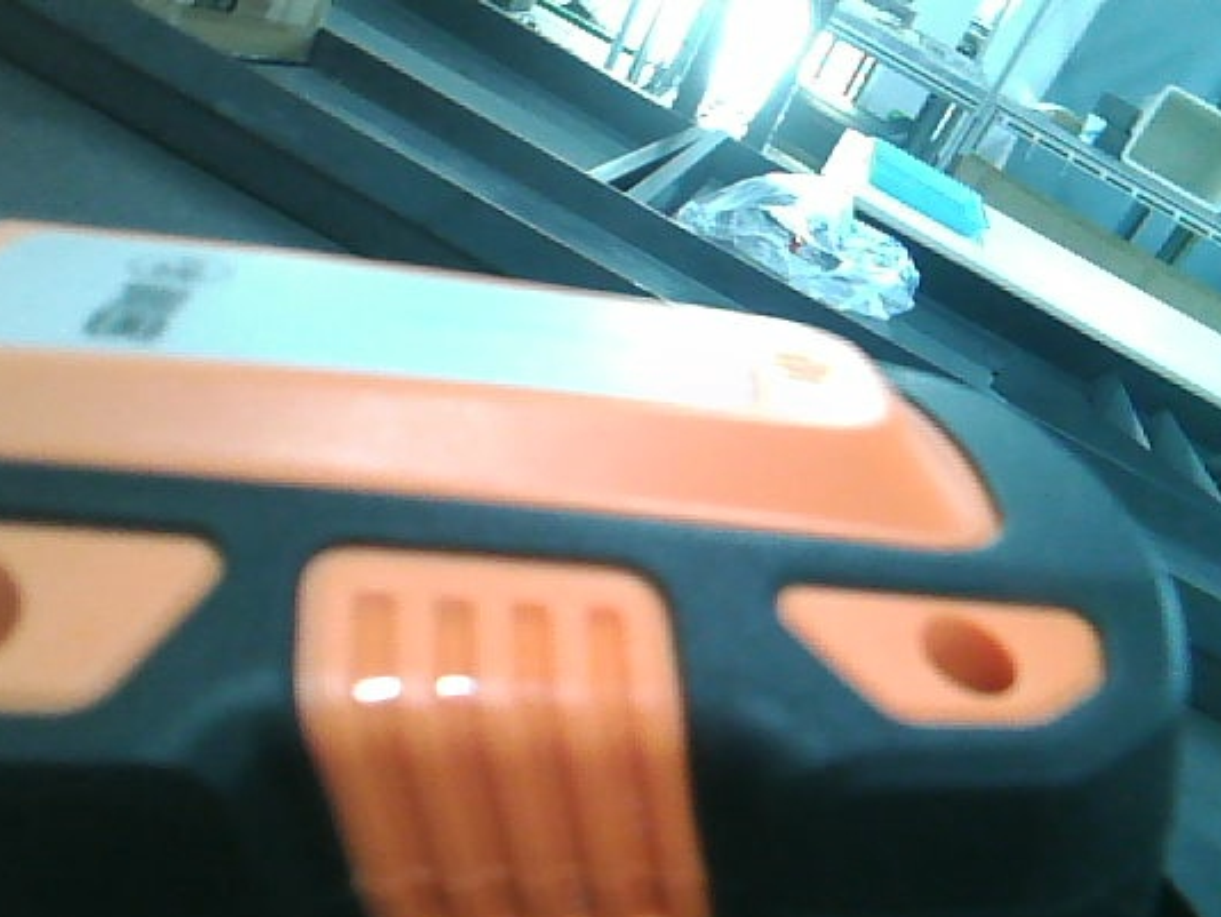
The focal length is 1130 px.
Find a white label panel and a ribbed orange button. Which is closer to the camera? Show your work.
White label panel: pixel (408, 344), depth ≈ 8.1 cm
Ribbed orange button: pixel (508, 758), depth ≈ 6.0 cm
Compare the depths: 6.0 < 8.1
Answer: ribbed orange button
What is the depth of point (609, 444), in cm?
7.3
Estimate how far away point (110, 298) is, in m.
0.080
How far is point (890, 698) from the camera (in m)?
0.061
